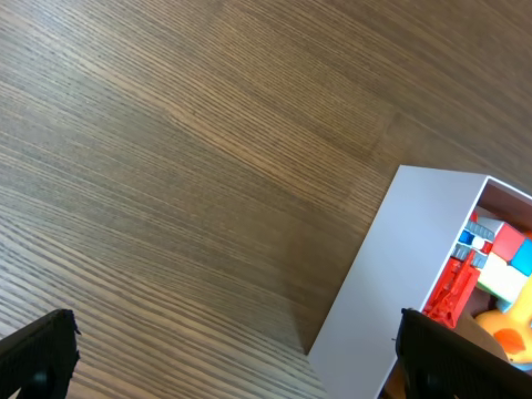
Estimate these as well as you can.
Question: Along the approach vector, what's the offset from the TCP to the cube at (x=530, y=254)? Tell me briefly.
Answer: Roughly 163mm.

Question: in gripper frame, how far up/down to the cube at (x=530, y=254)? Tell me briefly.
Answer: Go 89mm down.

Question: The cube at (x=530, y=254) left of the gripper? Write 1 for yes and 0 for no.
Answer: 0

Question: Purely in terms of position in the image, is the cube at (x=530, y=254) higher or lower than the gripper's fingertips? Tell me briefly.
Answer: The cube at (x=530, y=254) is higher in the image.

